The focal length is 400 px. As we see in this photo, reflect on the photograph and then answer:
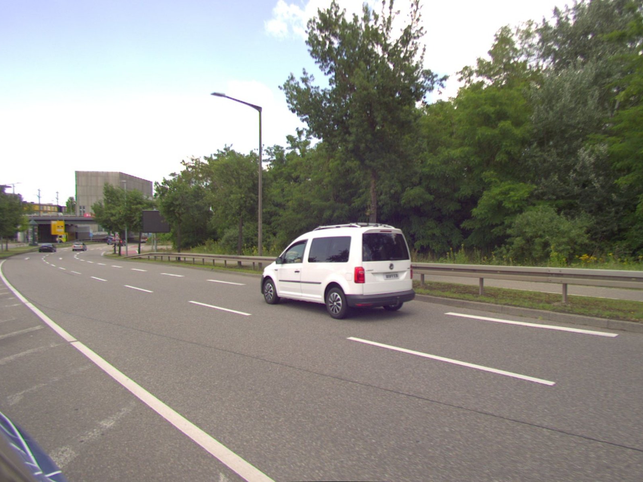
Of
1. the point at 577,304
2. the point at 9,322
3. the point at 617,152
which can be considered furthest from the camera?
the point at 617,152

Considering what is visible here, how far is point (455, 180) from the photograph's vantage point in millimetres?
20023

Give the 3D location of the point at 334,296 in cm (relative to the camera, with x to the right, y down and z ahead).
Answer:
(27, 106, 788)

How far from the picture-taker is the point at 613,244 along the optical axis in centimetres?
1633

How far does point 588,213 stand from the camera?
1820 centimetres

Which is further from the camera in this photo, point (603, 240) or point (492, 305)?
point (603, 240)

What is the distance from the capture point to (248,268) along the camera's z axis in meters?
25.3

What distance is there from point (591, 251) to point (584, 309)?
11.2 meters

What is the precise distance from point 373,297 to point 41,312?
26.7 feet

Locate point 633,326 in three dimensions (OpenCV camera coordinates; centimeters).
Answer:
(512, 136, 636)

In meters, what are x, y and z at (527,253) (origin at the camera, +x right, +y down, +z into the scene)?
(8.55, 0.49, 16.24)

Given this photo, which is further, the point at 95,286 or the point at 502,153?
the point at 502,153

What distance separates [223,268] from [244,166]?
7.40m

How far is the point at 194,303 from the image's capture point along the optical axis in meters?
10.8

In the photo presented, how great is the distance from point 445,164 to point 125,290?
51.8ft

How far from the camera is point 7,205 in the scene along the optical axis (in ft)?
179

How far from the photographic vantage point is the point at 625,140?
15311 millimetres

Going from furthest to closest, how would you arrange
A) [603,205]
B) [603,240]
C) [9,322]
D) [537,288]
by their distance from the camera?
[603,240] → [603,205] → [537,288] → [9,322]

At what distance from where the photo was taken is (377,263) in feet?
23.1

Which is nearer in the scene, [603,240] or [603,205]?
[603,205]

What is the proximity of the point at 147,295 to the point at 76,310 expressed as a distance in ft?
9.26

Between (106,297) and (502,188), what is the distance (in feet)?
54.1

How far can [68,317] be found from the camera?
9.14 m
